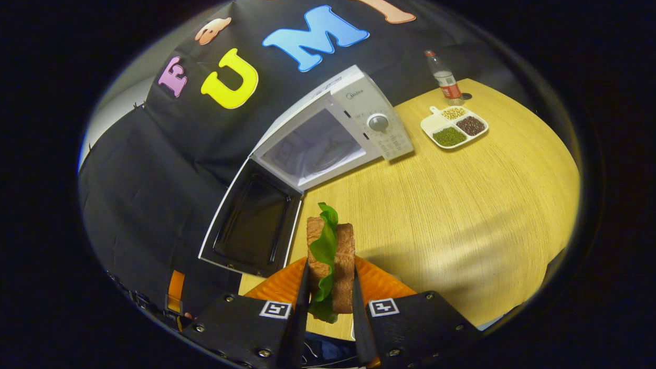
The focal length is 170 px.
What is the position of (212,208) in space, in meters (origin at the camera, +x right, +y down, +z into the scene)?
(-0.901, 0.208, 1.083)

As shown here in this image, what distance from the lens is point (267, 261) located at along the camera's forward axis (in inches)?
14.39

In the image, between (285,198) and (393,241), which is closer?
(393,241)

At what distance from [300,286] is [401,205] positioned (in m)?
0.283

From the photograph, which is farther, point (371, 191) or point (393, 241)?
point (371, 191)

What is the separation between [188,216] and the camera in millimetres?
966

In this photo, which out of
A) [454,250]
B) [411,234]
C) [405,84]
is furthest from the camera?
[405,84]

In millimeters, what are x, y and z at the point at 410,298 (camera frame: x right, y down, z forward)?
(42, 65, 59)

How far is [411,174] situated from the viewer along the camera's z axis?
13.56 inches

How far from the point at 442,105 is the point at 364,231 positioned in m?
0.497

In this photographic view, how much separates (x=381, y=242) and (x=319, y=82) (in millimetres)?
643

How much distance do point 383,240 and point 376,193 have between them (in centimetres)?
12.9

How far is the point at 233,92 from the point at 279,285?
0.835 meters

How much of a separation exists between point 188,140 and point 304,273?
117.3 cm

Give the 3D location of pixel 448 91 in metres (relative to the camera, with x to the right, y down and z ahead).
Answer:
(0.343, -0.306, 0.315)

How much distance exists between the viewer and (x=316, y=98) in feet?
1.052

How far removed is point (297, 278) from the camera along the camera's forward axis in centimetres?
9.8

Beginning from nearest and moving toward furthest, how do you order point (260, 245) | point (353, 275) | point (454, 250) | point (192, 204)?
point (353, 275)
point (454, 250)
point (260, 245)
point (192, 204)

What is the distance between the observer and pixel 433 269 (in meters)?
0.194

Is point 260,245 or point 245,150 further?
point 245,150

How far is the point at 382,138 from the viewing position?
349 millimetres

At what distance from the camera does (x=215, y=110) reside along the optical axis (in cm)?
63.7

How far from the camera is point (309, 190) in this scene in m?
0.577
